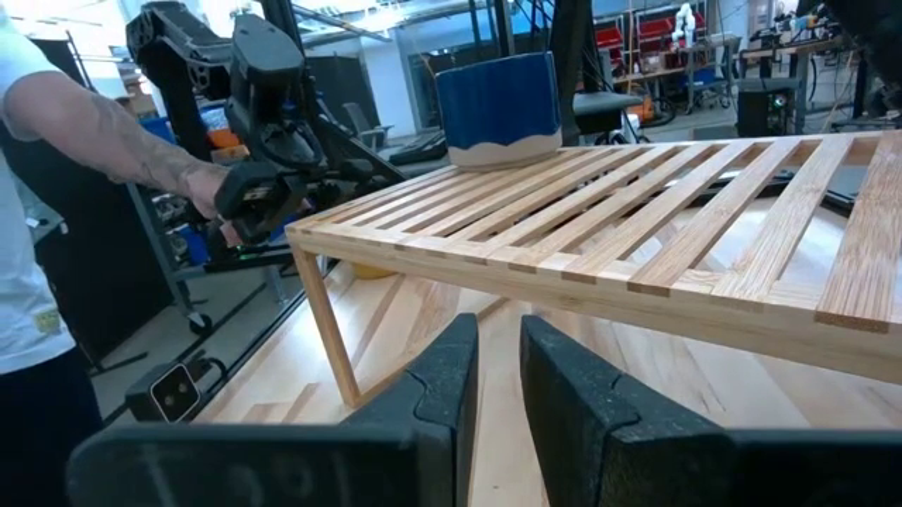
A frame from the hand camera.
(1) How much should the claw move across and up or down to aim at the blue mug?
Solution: Depth aside, aligning with the blue mug needs a move of 0.027 m to the right and 0.038 m up.
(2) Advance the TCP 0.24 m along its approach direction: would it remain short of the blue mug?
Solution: Yes.
